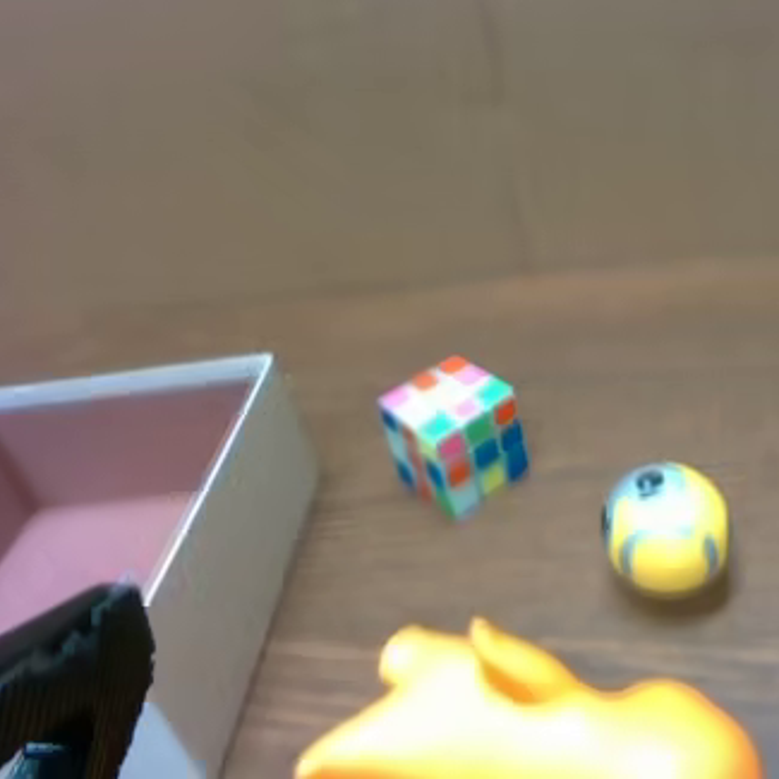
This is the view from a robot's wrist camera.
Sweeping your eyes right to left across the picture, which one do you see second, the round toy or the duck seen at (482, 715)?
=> The duck.
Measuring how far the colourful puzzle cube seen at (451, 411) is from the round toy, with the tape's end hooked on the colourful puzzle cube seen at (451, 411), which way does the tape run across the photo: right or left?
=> Right.
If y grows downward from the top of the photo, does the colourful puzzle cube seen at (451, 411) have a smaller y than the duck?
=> Yes.
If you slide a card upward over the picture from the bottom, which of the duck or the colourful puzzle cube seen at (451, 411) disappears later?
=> The colourful puzzle cube.
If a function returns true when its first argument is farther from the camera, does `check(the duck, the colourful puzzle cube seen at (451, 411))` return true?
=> No.
